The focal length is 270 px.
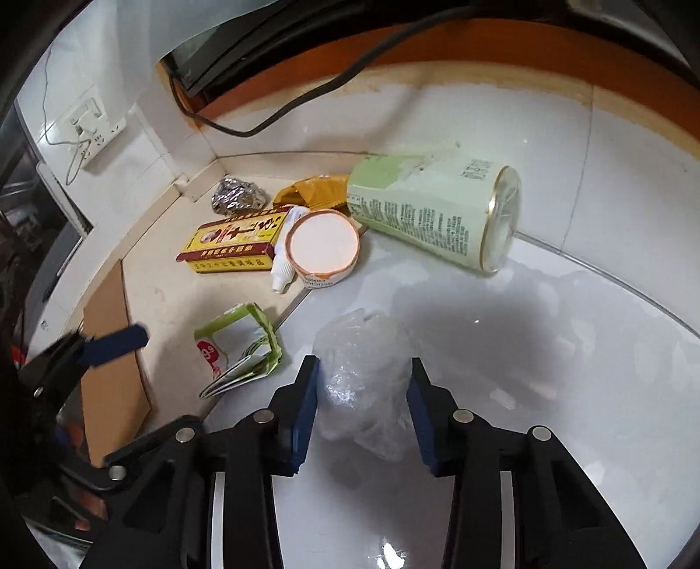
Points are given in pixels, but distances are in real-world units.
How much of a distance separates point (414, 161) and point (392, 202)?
0.104ft

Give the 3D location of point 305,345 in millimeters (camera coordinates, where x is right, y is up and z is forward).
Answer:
(-34, -31, 174)

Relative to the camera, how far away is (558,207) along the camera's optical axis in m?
0.13

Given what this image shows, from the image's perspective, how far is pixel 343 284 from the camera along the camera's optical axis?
0.19m

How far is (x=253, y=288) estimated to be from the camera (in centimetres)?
21.9

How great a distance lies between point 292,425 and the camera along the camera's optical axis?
77 millimetres

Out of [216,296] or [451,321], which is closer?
[451,321]

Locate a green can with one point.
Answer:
(429, 215)

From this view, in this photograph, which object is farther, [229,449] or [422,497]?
[422,497]

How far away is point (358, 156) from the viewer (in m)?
0.21

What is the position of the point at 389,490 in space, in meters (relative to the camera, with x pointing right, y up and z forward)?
(0.016, -0.097, 0.111)

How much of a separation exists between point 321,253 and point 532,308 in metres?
0.14

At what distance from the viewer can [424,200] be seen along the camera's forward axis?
0.448ft

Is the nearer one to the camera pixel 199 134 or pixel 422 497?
pixel 422 497

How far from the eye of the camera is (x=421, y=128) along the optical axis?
0.15 metres

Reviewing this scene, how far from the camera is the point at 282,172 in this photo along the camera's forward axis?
31.6 cm

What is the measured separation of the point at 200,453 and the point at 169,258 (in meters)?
0.37

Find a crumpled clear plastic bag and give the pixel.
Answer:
(363, 385)

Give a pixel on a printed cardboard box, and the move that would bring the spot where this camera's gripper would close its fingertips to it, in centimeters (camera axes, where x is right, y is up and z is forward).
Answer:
(232, 245), offset (-11.2, 8.2, 8.9)

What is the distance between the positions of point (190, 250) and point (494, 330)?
284 millimetres

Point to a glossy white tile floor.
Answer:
(547, 307)
